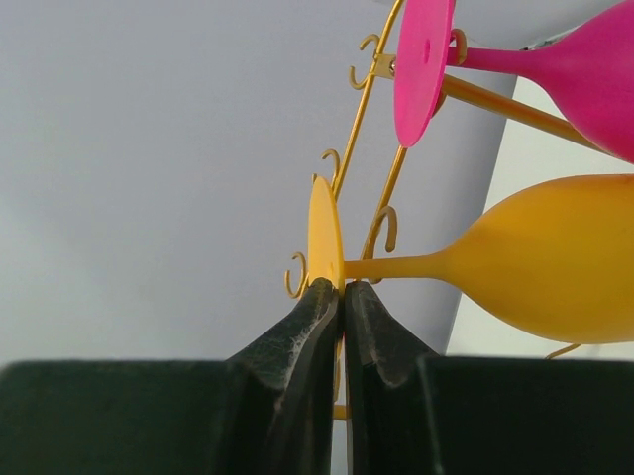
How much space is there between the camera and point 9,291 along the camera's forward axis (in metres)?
0.609

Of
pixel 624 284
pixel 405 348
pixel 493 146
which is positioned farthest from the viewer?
pixel 493 146

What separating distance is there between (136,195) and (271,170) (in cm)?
19.3

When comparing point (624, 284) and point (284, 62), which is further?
point (284, 62)

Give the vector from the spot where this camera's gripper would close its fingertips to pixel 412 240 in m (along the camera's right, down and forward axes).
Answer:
(0.155, -0.012, 0.570)

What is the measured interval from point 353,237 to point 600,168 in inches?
14.23

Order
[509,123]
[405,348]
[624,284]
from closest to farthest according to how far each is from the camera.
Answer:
[405,348]
[624,284]
[509,123]

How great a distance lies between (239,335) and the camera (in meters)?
0.681

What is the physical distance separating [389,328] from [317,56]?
0.614m

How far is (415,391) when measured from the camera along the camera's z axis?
40 mm

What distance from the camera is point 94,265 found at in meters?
0.623

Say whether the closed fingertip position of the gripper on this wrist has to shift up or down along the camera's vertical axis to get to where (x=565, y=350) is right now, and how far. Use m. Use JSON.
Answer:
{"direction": "down", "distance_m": 0.110}

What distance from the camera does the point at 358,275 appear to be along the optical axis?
14.6 cm

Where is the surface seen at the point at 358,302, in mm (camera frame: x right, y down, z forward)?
(11, 17, 112)

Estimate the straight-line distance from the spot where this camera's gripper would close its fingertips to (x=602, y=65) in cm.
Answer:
13.2

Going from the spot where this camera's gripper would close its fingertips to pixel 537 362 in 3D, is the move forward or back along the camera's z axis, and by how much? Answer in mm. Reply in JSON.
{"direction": "back", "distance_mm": 116}

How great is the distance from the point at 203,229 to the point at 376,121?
12.36 inches

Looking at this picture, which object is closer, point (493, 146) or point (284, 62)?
point (284, 62)

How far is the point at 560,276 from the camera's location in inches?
5.48

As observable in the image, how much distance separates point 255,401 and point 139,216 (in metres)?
0.631

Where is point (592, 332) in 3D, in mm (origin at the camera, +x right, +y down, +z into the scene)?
(101, 35, 148)

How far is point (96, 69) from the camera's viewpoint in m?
0.584

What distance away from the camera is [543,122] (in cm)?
23.3

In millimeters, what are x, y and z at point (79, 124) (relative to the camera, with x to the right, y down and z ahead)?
(-315, -152, 591)

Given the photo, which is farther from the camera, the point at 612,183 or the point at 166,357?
the point at 166,357

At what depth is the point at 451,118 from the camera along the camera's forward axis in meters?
0.696

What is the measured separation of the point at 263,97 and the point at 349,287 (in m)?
0.553
